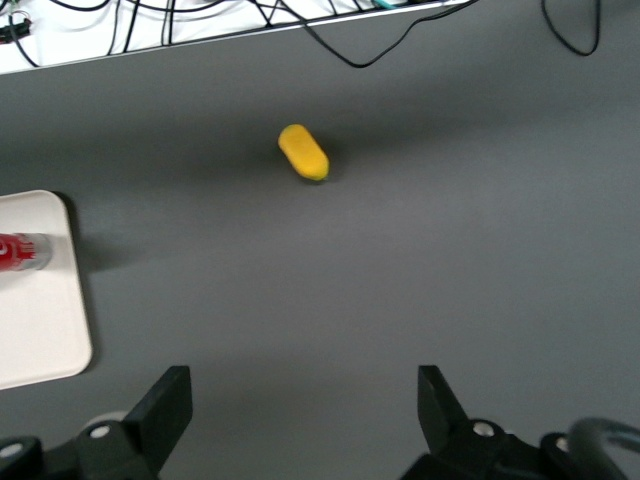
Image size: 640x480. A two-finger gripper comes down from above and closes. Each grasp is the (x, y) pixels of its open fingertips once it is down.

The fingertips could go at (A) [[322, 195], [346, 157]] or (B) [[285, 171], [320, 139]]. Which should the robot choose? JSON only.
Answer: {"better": "B", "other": "slips"}

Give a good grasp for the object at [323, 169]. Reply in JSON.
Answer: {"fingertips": [[285, 169], [321, 143]]}

